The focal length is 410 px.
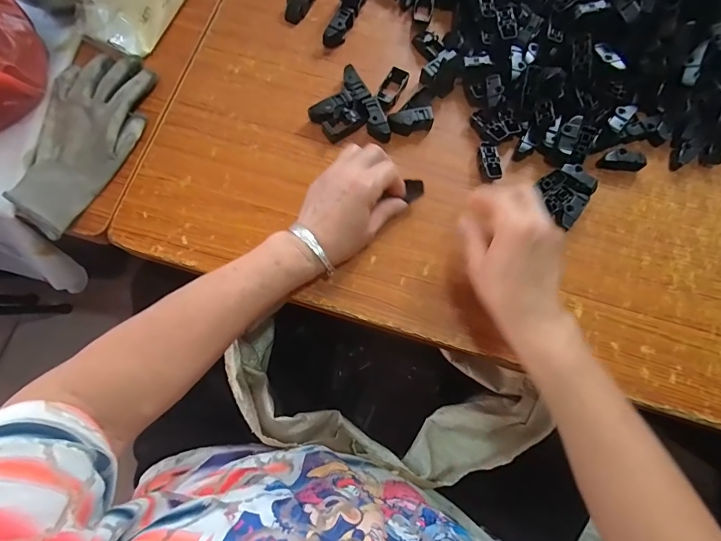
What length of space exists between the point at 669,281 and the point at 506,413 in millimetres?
222

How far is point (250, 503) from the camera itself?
263mm

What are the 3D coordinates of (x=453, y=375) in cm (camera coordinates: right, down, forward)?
(13.2, 14.8, 58.3)

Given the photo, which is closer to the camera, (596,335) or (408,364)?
(596,335)

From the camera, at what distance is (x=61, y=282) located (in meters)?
0.53

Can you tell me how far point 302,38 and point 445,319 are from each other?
14.94 inches

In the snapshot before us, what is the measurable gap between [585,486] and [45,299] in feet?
3.75

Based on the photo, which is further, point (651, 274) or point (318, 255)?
point (651, 274)

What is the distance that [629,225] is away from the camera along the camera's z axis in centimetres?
45.0

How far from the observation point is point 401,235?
0.45 meters

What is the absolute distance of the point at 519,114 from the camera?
1.526 feet

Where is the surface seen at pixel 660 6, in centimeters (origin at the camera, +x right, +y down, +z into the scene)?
(31.5, -27.7, 43.4)

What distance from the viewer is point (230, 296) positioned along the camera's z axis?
348 mm

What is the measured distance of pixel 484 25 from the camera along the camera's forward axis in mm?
472

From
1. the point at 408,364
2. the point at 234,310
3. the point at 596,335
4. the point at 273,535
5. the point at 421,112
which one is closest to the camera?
the point at 273,535

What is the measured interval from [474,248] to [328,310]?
158 mm

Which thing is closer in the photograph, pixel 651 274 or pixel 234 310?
pixel 234 310

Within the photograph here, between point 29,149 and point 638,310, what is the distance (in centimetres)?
67.3

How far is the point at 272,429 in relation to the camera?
45.1 cm

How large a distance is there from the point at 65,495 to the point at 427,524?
0.771ft

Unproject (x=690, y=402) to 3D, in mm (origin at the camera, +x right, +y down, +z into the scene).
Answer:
(321, 129, 402)

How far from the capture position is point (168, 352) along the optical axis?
32.7 cm

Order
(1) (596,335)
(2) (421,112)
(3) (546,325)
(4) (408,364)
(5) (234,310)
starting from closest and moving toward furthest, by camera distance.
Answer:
(3) (546,325) < (5) (234,310) < (1) (596,335) < (2) (421,112) < (4) (408,364)
